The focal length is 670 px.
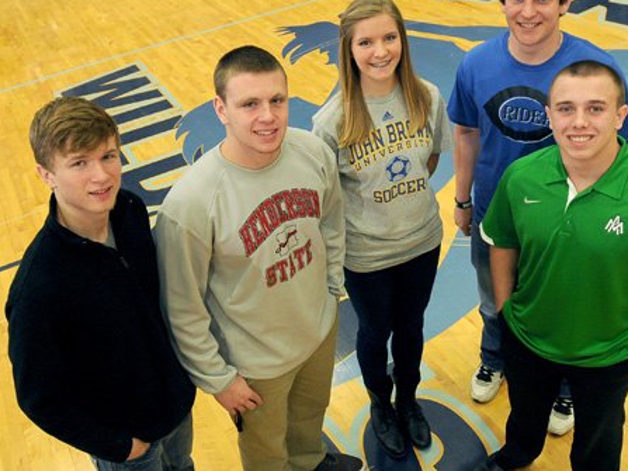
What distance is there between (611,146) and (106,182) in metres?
1.27

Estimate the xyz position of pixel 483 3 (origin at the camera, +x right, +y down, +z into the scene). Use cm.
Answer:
(180, -245, 704)

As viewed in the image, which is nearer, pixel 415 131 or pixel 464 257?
pixel 415 131

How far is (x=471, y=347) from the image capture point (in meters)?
3.24

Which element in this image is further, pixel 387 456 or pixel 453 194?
pixel 453 194

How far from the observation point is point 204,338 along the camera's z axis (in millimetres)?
1929

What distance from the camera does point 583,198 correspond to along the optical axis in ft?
5.62

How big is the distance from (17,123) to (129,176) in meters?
1.92

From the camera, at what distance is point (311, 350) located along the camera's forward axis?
2178 mm

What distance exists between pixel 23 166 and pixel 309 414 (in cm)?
415

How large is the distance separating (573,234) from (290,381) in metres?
1.00

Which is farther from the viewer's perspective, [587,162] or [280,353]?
[280,353]

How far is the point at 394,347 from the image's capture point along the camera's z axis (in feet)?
8.46

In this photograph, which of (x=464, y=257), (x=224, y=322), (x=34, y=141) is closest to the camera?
(x=34, y=141)

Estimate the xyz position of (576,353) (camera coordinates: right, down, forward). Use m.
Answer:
(0.76, 0.34, 1.91)

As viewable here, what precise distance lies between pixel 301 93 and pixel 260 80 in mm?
4187

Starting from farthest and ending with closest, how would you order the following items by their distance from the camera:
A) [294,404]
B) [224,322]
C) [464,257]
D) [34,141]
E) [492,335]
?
[464,257], [492,335], [294,404], [224,322], [34,141]

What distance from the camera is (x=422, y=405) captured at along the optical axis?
2957 millimetres

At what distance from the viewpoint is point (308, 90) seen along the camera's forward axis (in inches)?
233

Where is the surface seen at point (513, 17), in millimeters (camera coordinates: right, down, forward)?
(622, -679, 2067)

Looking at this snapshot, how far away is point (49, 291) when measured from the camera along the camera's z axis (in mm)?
1588

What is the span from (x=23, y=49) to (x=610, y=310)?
26.0 ft

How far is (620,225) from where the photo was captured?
1673mm
